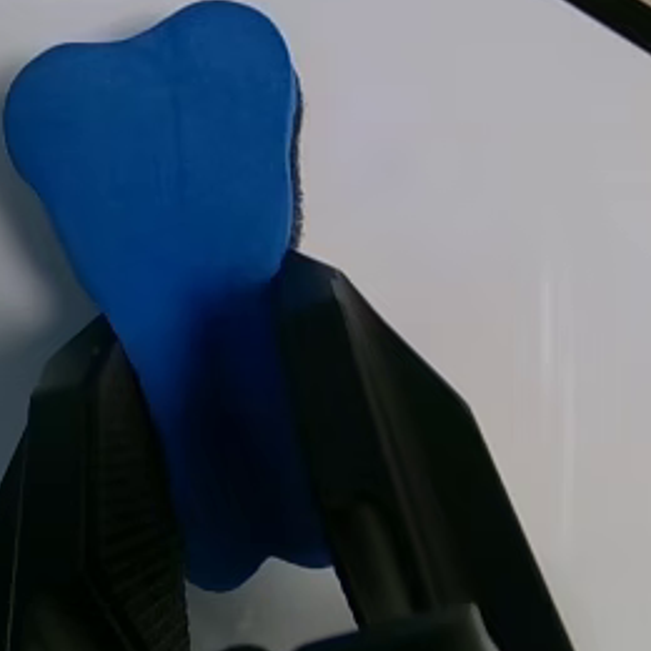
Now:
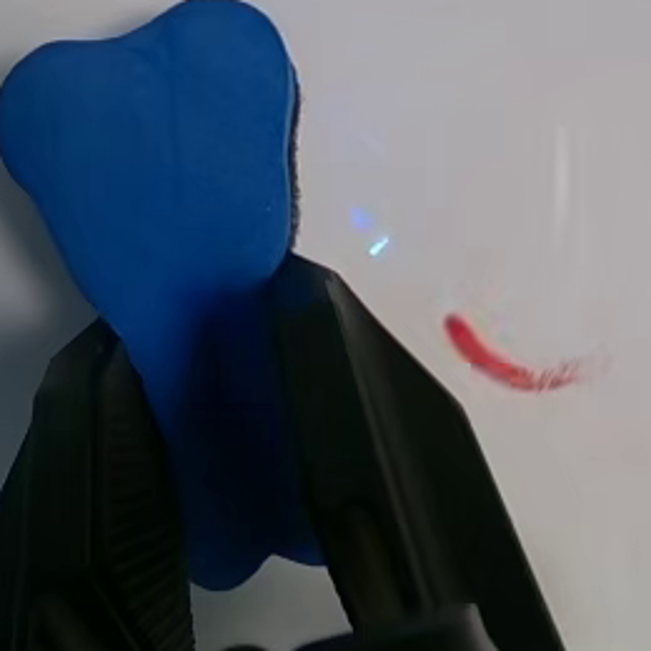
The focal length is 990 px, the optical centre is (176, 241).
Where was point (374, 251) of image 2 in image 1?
hidden
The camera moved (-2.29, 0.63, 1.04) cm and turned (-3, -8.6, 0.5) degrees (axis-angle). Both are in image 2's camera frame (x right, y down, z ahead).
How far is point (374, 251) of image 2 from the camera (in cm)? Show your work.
Match in image 1: hidden, so can't triangulate
Depth ≈ 15.3 cm
